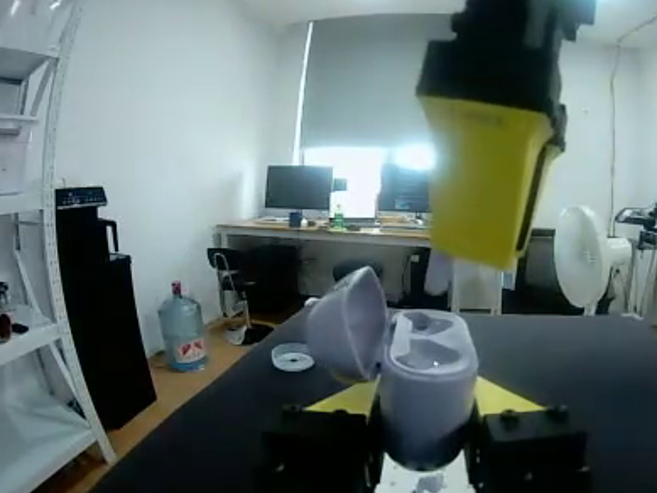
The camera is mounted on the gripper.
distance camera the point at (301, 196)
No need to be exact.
Approximately 259 centimetres.
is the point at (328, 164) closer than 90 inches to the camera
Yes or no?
No
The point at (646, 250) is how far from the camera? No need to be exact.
159 centimetres.
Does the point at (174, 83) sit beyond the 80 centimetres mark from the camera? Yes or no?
Yes
